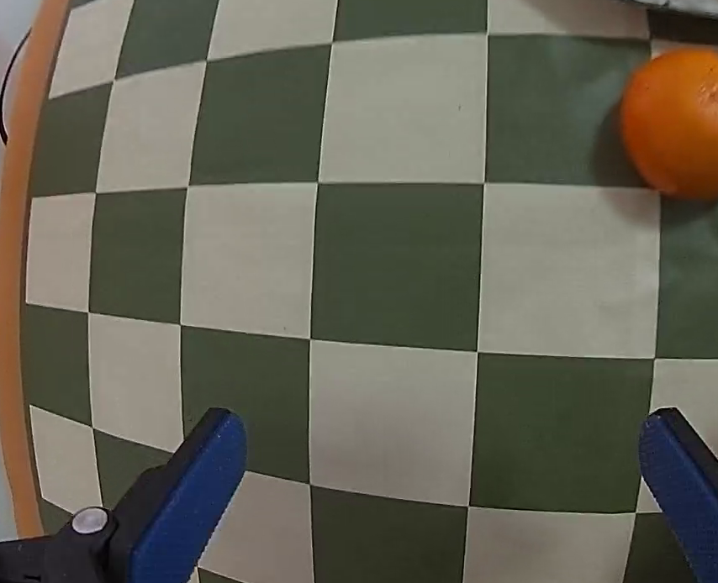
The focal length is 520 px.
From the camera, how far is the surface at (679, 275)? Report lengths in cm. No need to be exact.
about 19 centimeters

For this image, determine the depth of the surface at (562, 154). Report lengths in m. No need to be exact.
about 0.21 meters

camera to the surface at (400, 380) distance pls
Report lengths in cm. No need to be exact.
about 23 centimeters

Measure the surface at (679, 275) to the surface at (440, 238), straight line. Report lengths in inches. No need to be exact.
about 4 inches

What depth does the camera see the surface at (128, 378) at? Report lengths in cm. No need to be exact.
about 28 centimeters

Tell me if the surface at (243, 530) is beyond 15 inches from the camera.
no

